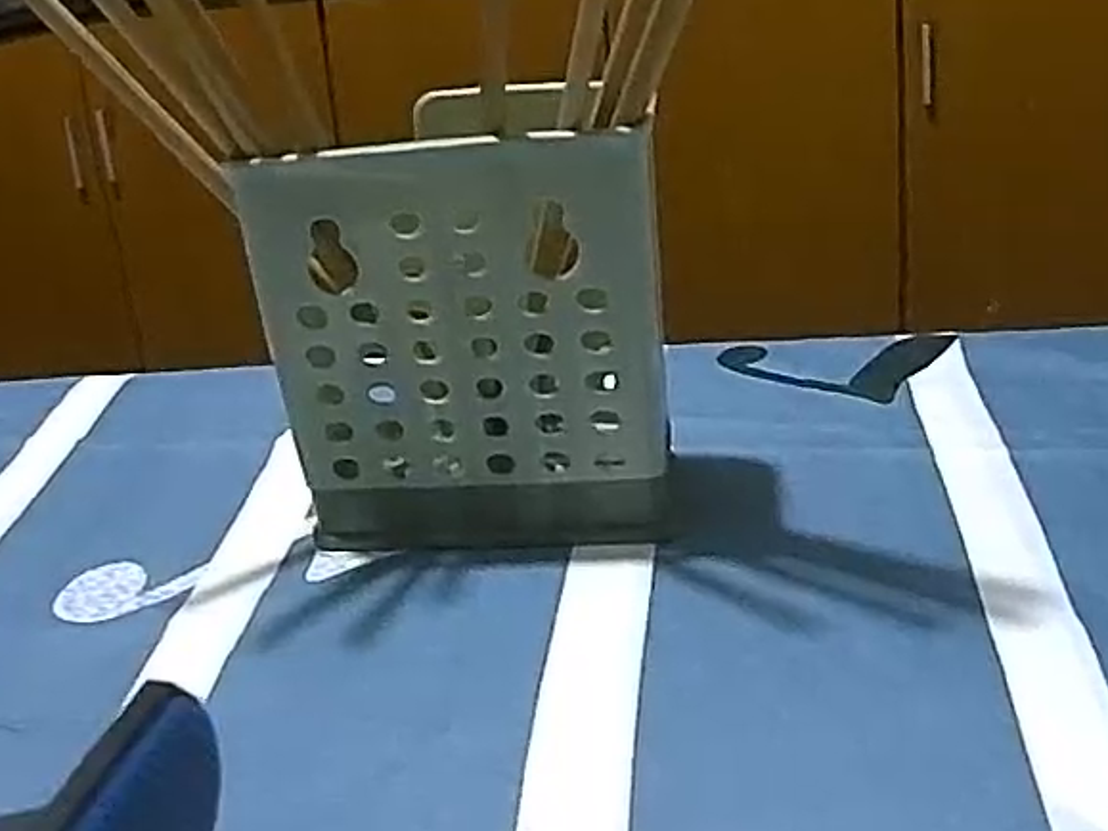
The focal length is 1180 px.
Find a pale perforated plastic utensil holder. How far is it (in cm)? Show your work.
Position in the image: (473, 393)
Opposite edges: (436, 92), (466, 547)
Size in the image = √((466 - 436)² + (547 - 92)²) = 456 px
True size ≈ 16.0 cm
Depth = focal length × true size / size in the image = 1180 × 16.0 / 456 = 41.4 cm
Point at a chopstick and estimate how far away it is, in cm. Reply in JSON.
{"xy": [590, 48], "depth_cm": 32.4}
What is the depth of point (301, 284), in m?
0.362
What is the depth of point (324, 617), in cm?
36.9
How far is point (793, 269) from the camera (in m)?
1.648
